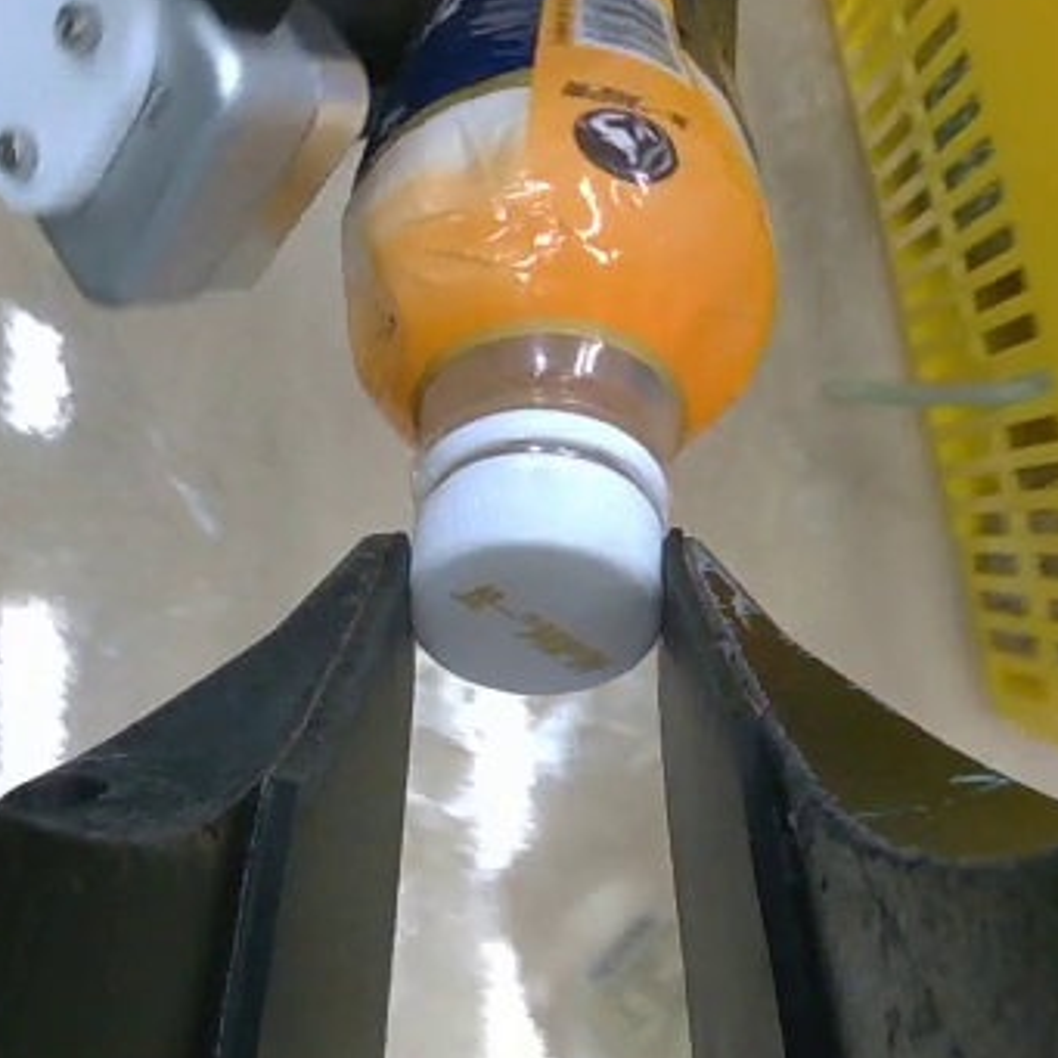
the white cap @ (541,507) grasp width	3 cm
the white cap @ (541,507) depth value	13 cm
